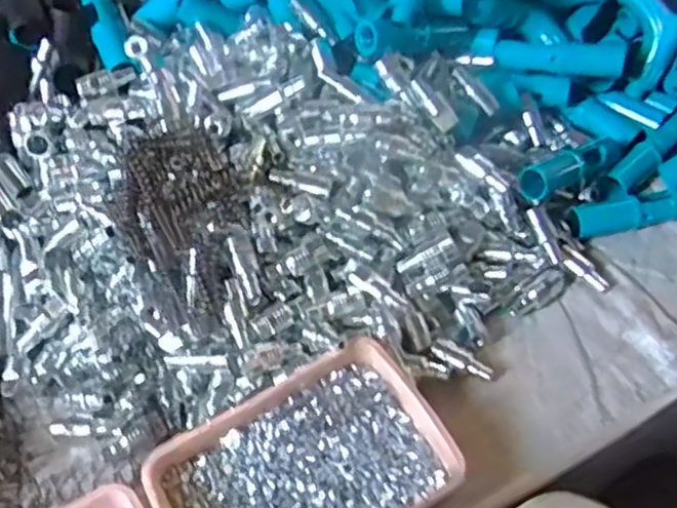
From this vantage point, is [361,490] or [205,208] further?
[205,208]

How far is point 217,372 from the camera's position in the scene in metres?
0.534

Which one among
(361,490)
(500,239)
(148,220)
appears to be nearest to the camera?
(361,490)

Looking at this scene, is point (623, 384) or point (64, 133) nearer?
point (623, 384)

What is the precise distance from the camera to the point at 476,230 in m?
0.604

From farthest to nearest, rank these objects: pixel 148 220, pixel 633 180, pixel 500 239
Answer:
pixel 633 180
pixel 500 239
pixel 148 220

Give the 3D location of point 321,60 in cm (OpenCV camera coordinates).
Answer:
(-1.5, -17.4, 63.7)

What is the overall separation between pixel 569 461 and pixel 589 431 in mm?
30

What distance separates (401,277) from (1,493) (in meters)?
0.357

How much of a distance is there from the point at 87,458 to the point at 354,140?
1.084ft

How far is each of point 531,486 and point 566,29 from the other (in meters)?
0.480

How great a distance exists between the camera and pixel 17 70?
70.2 centimetres

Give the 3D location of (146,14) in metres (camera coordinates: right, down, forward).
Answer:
(-0.188, -0.233, 0.697)

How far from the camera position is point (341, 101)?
0.620 meters

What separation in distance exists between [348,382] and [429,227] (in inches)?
5.85

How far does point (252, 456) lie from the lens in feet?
1.687

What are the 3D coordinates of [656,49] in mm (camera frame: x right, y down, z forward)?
(318, -203, 705)

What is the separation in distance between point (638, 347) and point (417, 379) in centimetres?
18.7

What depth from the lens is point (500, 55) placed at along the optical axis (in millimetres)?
706

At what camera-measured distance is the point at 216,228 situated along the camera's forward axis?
555 millimetres

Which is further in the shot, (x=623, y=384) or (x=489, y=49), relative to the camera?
(x=489, y=49)

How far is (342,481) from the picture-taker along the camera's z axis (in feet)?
1.642

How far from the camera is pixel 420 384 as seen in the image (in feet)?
1.816
